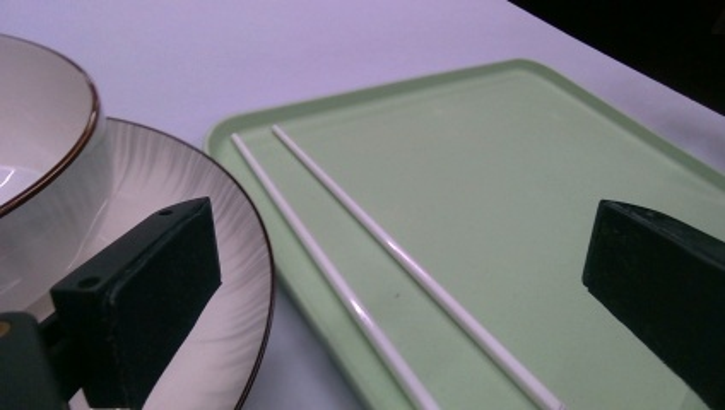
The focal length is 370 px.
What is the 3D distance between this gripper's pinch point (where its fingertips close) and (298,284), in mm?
79

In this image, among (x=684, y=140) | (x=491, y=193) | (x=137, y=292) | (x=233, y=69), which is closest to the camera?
(x=137, y=292)

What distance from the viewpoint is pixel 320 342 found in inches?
6.20

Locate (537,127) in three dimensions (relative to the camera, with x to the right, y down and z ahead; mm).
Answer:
(154, -69, 325)

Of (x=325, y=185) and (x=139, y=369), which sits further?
(x=325, y=185)

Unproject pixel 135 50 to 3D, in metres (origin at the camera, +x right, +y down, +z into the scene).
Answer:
(-0.167, -0.114, 0.271)

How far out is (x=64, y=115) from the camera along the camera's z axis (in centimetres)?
13.2

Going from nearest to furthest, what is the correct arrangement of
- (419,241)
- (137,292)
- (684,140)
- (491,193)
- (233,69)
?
(137,292) → (419,241) → (491,193) → (233,69) → (684,140)

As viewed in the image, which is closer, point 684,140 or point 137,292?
point 137,292

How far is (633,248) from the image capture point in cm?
7.4

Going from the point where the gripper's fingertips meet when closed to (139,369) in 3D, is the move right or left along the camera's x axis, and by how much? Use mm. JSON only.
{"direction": "left", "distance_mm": 49}

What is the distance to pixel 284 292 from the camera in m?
0.17

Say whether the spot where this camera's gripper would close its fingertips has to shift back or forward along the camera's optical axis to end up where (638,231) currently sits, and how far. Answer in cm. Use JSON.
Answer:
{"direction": "back", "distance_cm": 3.9}

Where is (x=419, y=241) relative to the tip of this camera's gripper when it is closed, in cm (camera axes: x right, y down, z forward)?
(2.2, 1.8, 9.3)

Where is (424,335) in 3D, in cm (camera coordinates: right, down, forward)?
(2.8, 5.9, 16.9)

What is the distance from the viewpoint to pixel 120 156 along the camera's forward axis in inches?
6.69

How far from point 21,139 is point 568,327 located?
0.26 m

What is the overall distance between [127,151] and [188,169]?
1.19 inches

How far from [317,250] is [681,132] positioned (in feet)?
1.44

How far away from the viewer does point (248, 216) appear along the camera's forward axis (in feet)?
0.51

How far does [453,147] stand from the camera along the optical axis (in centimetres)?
27.3

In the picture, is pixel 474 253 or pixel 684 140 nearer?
pixel 474 253

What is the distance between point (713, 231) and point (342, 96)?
29.6 centimetres

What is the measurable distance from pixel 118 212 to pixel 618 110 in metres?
0.42

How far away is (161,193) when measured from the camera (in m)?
0.17

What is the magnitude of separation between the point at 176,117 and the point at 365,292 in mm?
162

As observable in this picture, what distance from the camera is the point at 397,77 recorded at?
1.095 ft
